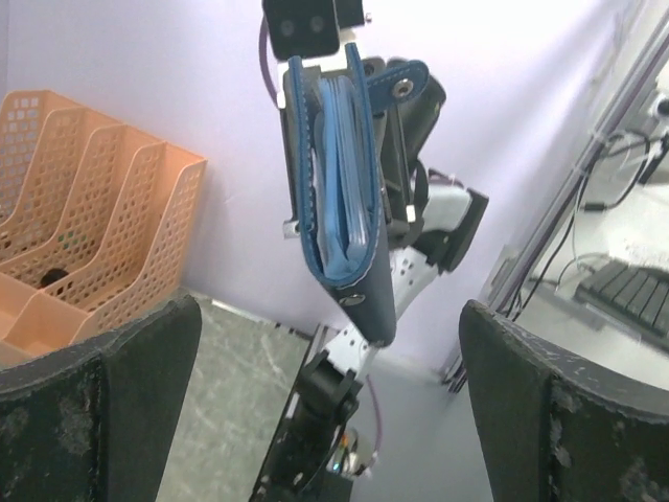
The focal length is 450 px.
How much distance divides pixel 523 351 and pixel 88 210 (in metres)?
0.848

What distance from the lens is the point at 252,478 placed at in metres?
0.597

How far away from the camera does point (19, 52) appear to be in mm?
829

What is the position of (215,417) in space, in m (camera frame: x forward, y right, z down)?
(0.661, -0.173, 0.244)

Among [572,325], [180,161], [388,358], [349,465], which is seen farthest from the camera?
[572,325]

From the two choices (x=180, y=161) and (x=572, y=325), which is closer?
(x=180, y=161)

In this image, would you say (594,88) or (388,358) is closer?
(594,88)

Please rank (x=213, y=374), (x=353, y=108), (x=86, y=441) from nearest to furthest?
(x=86, y=441), (x=353, y=108), (x=213, y=374)

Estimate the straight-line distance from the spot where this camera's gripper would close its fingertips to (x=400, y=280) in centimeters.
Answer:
47.9

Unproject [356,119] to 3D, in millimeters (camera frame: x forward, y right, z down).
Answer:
(124, 6, -36)

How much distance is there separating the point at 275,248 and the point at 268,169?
0.155 metres

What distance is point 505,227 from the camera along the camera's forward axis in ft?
2.757

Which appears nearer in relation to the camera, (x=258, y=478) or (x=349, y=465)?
(x=258, y=478)

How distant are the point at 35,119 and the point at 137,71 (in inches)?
7.88

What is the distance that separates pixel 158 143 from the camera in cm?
77.1

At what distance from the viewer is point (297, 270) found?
0.907 m

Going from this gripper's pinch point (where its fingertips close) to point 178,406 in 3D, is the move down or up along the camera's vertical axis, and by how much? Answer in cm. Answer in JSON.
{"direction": "down", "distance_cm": 2.7}

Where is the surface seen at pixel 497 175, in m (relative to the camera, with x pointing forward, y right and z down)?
(0.806, 0.294, -0.137)

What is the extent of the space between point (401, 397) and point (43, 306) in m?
0.604

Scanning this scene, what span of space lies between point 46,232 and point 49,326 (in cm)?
25.6

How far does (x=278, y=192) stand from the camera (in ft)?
2.789

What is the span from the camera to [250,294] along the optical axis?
947 millimetres

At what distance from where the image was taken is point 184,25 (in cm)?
76.3

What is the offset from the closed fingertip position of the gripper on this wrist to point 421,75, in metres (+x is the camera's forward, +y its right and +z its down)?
(0.031, 0.037, -0.089)

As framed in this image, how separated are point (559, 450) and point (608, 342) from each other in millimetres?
1180

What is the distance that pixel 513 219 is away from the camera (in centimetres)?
83.4

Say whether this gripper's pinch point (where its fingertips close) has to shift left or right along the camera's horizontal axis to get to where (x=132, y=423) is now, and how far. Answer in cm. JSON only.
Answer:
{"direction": "left", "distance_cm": 4.4}
